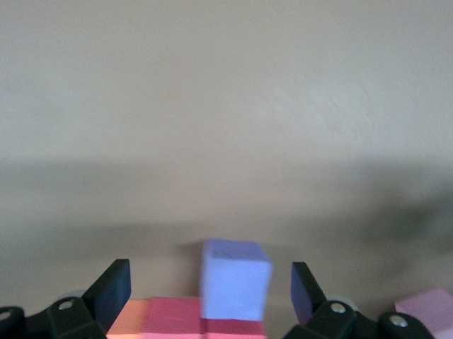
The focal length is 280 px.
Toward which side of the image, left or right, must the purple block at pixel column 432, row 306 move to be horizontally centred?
Left

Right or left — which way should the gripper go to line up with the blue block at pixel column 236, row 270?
Right

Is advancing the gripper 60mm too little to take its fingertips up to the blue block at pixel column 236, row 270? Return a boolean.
True

